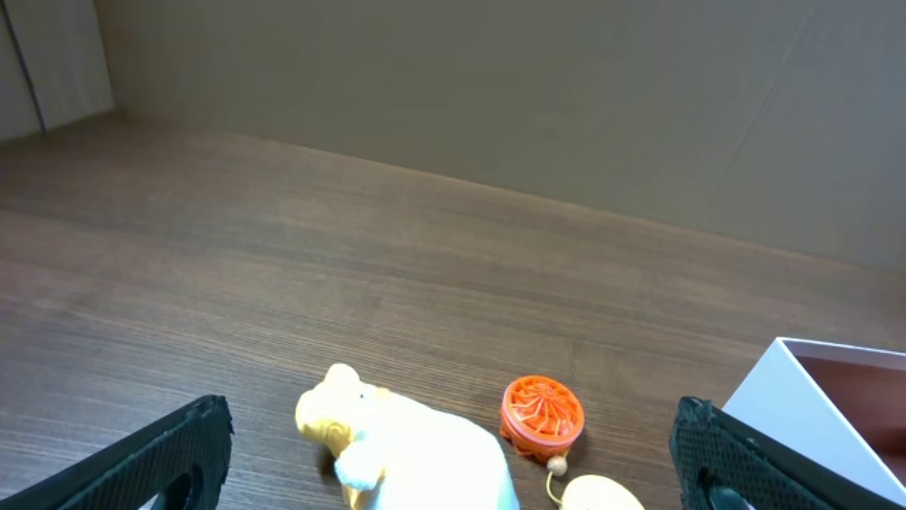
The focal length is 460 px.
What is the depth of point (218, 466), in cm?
9.1
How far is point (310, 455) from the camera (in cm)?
26.2
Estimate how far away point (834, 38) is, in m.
0.482
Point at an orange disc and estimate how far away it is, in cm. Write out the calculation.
Position in the image: (542, 415)
Endpoints: (502, 404), (579, 432)
Span in pixels = √((579 − 502)² + (432 − 404)²) = 82 px
Real span ≈ 5.0 cm
Depth = focal length × real span ÷ span in pixels = 460 × 5.0 ÷ 82 = 28.0 cm
